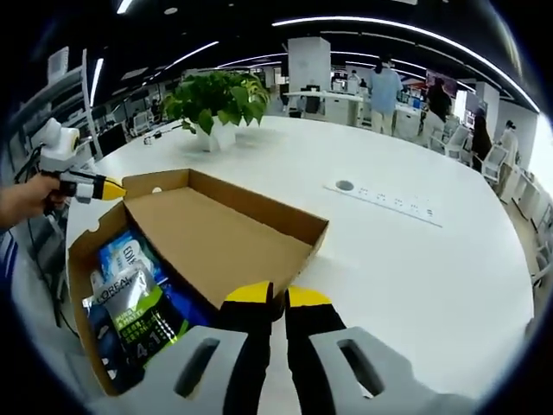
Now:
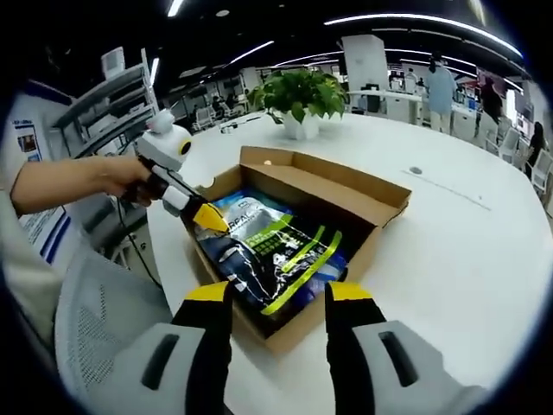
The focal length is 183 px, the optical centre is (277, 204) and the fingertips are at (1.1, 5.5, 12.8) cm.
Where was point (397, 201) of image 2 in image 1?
[312, 235]
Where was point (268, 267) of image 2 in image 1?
[133, 359]
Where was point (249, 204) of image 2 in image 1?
[132, 253]
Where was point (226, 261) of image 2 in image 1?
[103, 339]
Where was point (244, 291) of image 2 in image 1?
[115, 380]
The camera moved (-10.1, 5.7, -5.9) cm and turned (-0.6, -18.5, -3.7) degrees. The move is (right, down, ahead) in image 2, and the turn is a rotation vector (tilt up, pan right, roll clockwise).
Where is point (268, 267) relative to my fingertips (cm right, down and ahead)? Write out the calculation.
Same point in image 1: (133, 359)
Lens distortion: too large to triangulate
Depth ≈ 18.0 cm
Right of the camera ≈ -0.9 cm
Down from the camera ≈ 6.5 cm
Offset = (right, down, depth) - fingertips = (-0.9, 6.5, 18.0) - (1.1, 5.5, 12.8) = (-2.0, 1.0, 5.2) cm
Would closing now pinch that exact spot? no
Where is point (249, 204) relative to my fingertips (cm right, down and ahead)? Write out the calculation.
Same point in image 1: (132, 253)
Lens distortion: too large to triangulate
Depth ≈ 31.7 cm
Right of the camera = (x - centre x) × depth / focal length = (249 - 277) × 31.7 / 183 = -4.9 cm
Down from the camera = (y - centre y) × depth / focal length = (204 - 204) × 31.7 / 183 = 0.0 cm
Offset = (right, down, depth) - fingertips = (-4.9, 0.0, 31.7) - (1.1, 5.5, 12.8) = (-6.0, -5.5, 18.9) cm
Would closing now pinch that exact spot? no
